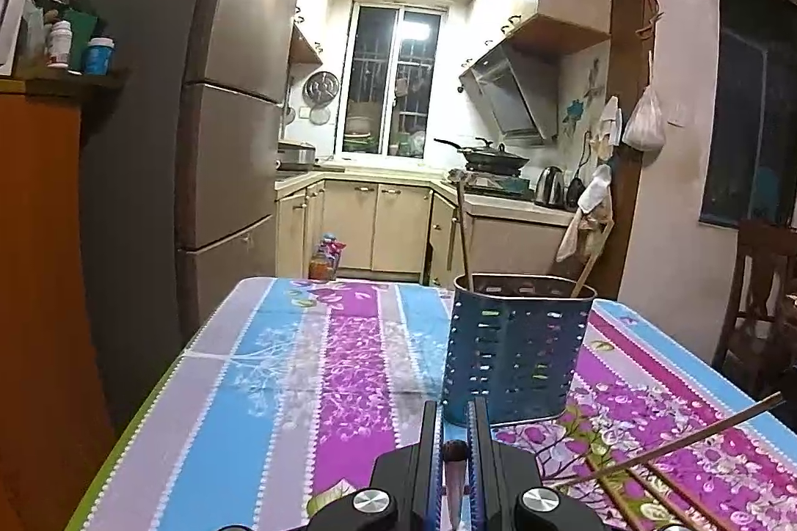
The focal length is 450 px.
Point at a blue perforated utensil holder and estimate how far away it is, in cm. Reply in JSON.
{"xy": [517, 352], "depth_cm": 42.8}
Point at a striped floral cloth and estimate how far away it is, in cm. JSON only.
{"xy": [278, 403], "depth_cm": 43.5}
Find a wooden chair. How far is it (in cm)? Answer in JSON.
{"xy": [759, 293], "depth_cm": 183.8}
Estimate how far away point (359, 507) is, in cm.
7.9
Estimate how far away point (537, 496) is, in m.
0.08
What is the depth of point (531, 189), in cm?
242.8
